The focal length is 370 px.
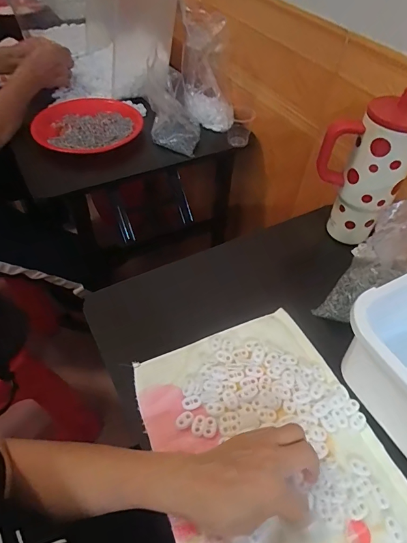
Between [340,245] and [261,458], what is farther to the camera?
[340,245]

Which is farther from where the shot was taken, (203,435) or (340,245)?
(340,245)

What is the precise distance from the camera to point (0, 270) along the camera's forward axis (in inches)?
36.93

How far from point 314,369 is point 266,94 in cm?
65.0

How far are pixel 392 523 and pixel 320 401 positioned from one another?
0.419 feet

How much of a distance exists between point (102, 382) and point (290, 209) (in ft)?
2.91

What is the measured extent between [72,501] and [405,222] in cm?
46.8

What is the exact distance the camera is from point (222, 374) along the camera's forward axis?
0.45 m

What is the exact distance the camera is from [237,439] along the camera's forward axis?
0.36 meters

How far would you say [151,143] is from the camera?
0.83 metres

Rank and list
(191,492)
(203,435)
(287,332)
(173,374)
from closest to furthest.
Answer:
(191,492) → (203,435) → (173,374) → (287,332)

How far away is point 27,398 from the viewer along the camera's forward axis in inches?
33.23

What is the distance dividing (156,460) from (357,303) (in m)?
0.26

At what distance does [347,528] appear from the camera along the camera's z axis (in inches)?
14.01

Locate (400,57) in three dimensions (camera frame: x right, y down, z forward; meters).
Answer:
(0.262, -0.283, 0.492)

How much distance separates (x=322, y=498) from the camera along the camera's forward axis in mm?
365

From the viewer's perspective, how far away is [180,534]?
349mm

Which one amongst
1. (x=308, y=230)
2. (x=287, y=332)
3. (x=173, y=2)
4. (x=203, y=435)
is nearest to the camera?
(x=203, y=435)

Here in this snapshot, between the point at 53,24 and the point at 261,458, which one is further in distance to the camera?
the point at 53,24

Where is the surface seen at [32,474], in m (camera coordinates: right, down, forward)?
(-0.165, 0.196, 0.354)

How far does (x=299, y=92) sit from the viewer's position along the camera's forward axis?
2.379 ft

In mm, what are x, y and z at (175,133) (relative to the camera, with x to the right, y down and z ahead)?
(-60, -300, 806)

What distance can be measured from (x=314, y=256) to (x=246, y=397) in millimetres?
354
